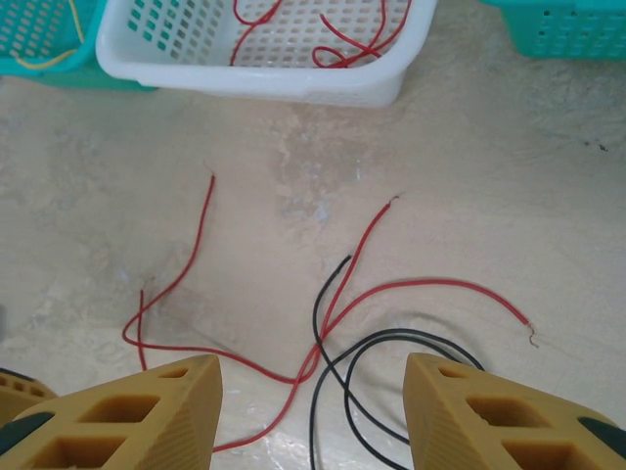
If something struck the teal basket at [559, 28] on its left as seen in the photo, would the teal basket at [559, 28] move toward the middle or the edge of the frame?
the edge
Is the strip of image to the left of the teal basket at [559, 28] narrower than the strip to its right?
no
